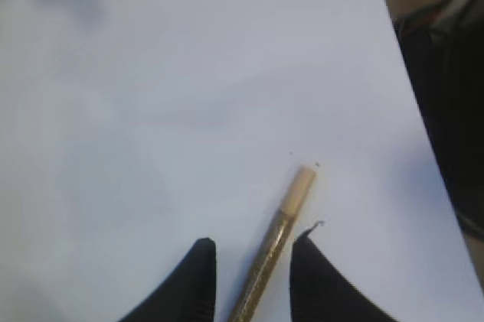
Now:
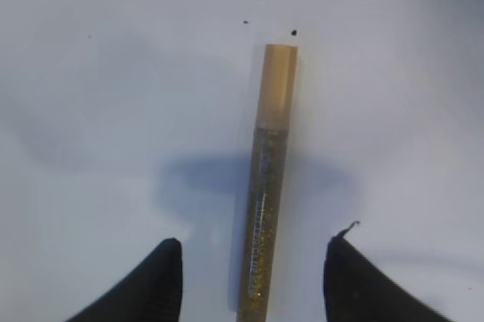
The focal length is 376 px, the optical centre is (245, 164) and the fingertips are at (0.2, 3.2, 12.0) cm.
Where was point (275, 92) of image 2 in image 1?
[296, 193]
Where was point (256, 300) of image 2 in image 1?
out of view
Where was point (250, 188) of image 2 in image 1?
[262, 245]
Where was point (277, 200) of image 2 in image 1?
[276, 259]
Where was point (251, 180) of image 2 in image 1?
[264, 241]
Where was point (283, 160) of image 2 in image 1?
[288, 235]
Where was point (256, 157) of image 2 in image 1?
[272, 227]
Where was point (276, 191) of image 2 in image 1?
[277, 253]
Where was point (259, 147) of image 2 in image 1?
[276, 222]
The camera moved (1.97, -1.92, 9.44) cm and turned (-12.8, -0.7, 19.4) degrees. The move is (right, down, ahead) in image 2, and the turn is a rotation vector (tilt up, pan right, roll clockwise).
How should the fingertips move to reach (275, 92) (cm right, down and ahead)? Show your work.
Match in image 1: (296, 193)
Lens distortion: small
With the camera's turn undone = (296, 193) rotated by (12.8, 0.7, -19.4) degrees = (294, 90)
Shift in x = 294 − 275 = 19 px
Pixels from centre = 294 − 245 = 49 px
Depth = (focal length × move right − pixels from centre × move ahead) ÷ shift = (376 × 1.97 − 49 × 9.44) ÷ 19 = (740.72 − 462.56) ÷ 19 = 278.16 ÷ 19 = 14.6 cm
Right of the camera = (x − centre x) × depth ÷ focal length = (275 − 245) × 14.6 ÷ 376 = 1.2 cm
Down from the camera = (y − centre y) × depth ÷ focal length = (92 − 164) × 14.6 ÷ 376 = -2.8 cm
From the fingertips = (right, down, depth) − fingertips = (1.2, -2.8, 14.6) − (0.2, 3.2, 12.0) = (1.0, -6.0, 2.6) cm
Would the fingertips close on that exact spot? no
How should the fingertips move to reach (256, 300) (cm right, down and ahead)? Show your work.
Match in image 1: out of view, so can't triangulate
Depth by eye ≈ 17.1 cm
Right of the camera = (x − centre x) × depth ÷ focal length = (256 − 245) × 17.1 ÷ 376 = 0.5 cm
Down from the camera = (y − centre y) × depth ÷ focal length = (300 − 164) × 17.1 ÷ 376 = 6.2 cm
From the fingertips = (right, down, depth) − fingertips = (0.5, 6.2, 17.1) − (0.2, 3.2, 12.0) = (0.3, 3.0, 5.1) cm
Would the fingertips close on that exact spot? no
